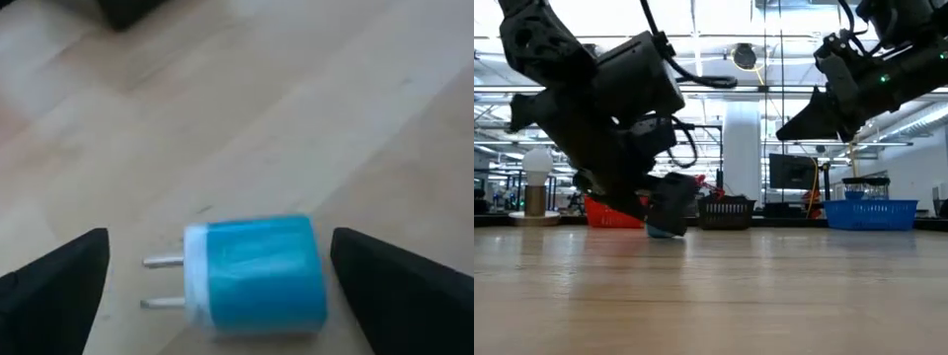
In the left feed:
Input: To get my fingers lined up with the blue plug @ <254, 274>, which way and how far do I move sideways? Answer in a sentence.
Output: My estimate is 0.3 in to the right.
